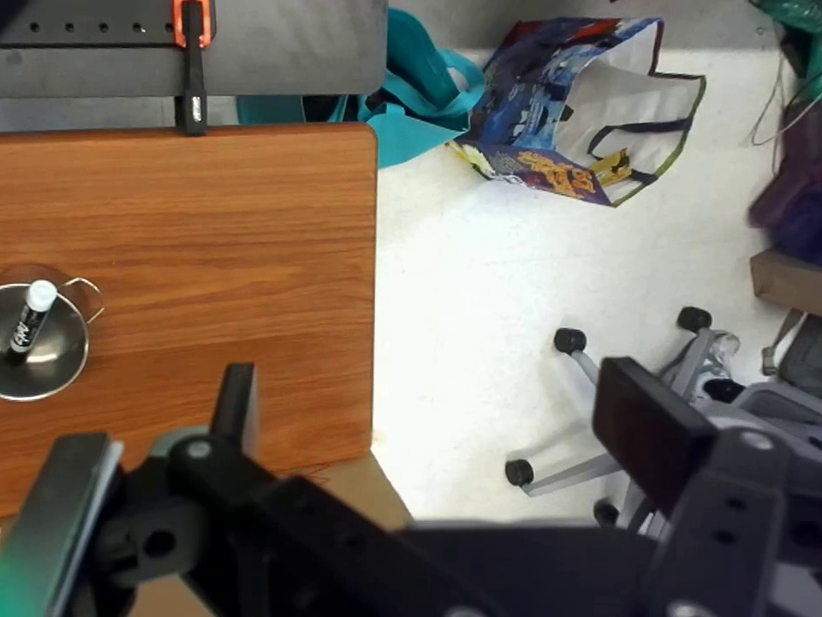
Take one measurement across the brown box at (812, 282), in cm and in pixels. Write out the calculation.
Physical size ≈ 11.9 cm
Endpoints: (804, 312), (817, 267)
Size in pixels = √((817 − 804)² + (312 − 267)²) = 47 px
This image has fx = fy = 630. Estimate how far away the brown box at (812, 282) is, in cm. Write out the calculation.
Distance from the camera = focal length × physical size / size in pixels = 630 × 11.9 / 47 = 159.5 cm
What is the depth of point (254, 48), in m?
0.53
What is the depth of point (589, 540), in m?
0.09
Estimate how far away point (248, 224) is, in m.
0.55
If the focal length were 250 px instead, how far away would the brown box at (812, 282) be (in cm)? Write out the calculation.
Distance from the camera = focal length × physical size / size in pixels = 250 × 11.9 / 47 = 63.3 cm
